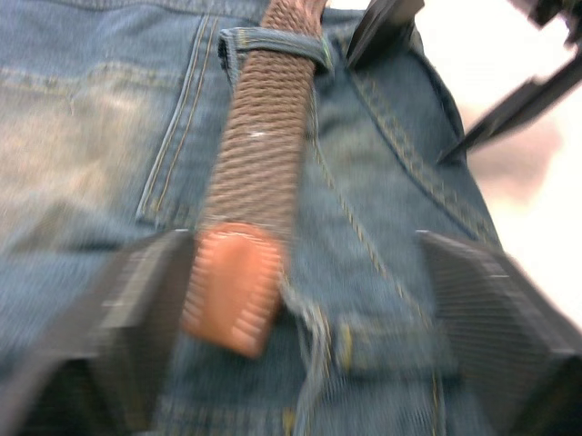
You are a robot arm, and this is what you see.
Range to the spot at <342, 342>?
Approx. 0.097 meters
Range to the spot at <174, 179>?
Approx. 0.141 meters
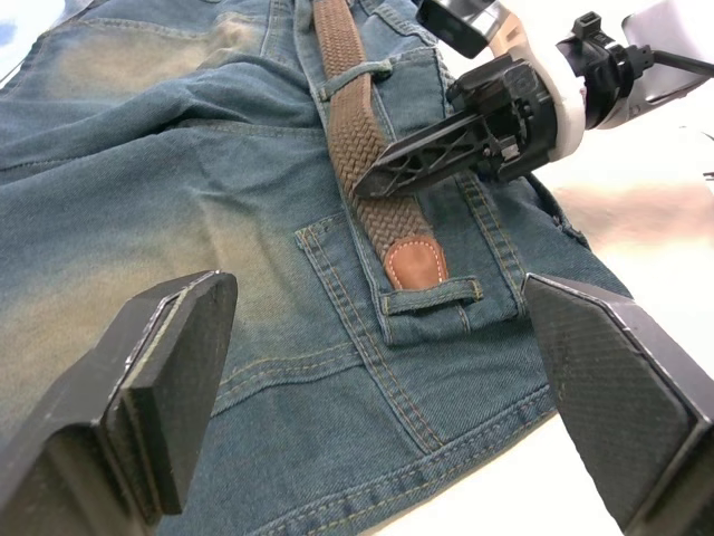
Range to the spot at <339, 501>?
Approx. 0.156 meters
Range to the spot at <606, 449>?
Approx. 0.076 meters
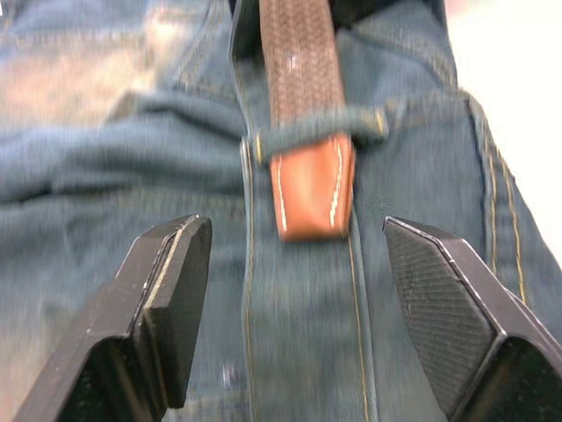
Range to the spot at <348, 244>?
Approx. 0.117 meters
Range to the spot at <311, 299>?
Approx. 0.111 meters
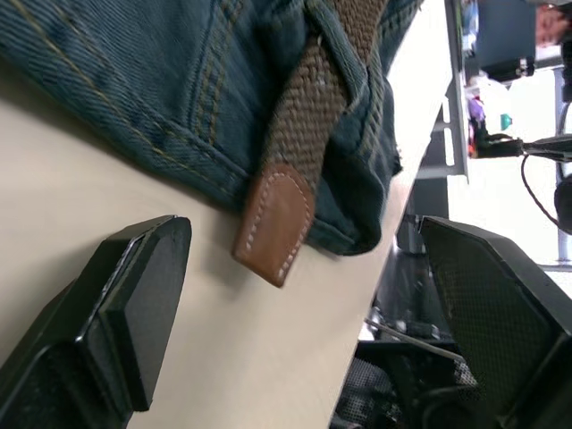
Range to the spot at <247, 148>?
Approx. 0.119 meters
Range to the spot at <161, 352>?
Approx. 0.076 meters
